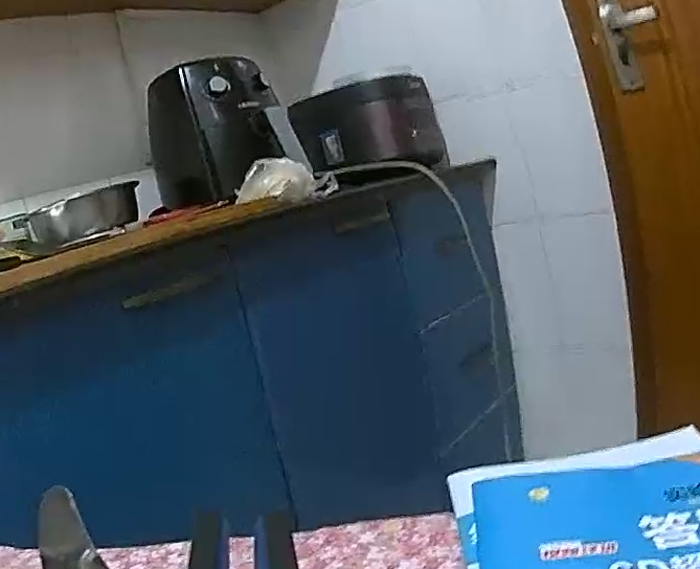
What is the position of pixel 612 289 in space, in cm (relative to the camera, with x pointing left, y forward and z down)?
(-57.4, 131.9, -0.4)

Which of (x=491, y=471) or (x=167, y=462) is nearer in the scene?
(x=491, y=471)

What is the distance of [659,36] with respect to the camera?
1.02m

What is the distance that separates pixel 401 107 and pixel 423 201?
0.755 feet

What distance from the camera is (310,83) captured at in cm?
162.6

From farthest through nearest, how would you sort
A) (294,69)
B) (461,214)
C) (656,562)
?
(294,69), (461,214), (656,562)

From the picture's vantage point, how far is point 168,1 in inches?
52.63

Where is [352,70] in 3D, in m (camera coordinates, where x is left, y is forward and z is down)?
(-0.019, 1.545, -0.533)

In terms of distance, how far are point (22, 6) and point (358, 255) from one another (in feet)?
2.66

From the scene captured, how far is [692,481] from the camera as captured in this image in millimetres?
353

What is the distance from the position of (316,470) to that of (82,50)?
97.4cm

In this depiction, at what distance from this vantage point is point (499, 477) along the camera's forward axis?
414mm

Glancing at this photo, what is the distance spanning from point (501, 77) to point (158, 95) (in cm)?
72.5

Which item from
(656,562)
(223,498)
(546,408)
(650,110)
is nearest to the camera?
(656,562)

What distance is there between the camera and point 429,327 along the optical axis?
3.865 ft

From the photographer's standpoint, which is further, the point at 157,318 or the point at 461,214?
the point at 461,214

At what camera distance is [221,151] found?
107.3cm

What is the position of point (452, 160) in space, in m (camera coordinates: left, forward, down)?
(-0.241, 1.460, -0.287)

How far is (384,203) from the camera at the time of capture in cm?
109.8

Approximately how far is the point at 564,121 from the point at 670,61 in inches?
11.98

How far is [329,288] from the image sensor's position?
974mm

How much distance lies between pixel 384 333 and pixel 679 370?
60.9cm

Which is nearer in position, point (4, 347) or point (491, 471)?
point (491, 471)
